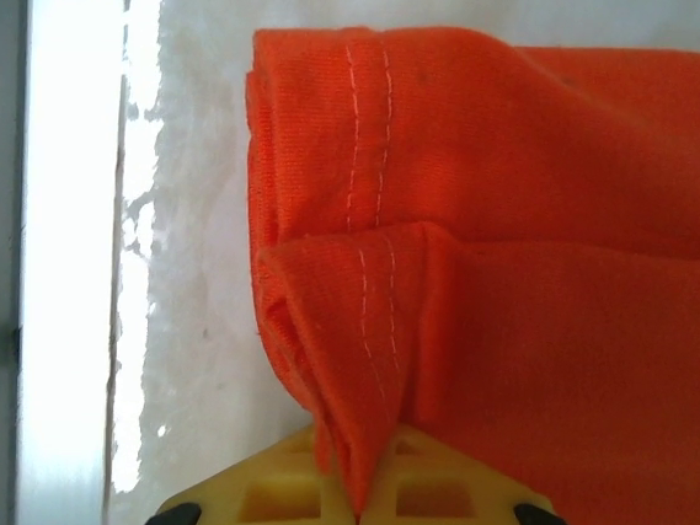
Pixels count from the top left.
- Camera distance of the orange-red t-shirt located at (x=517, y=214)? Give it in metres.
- 0.091 metres
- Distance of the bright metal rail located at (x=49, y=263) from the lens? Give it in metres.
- 0.092 metres
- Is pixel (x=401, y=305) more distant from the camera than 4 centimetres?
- yes
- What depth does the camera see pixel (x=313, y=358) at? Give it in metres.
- 0.069 metres
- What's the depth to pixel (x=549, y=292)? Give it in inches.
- 3.6 inches
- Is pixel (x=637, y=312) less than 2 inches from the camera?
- no
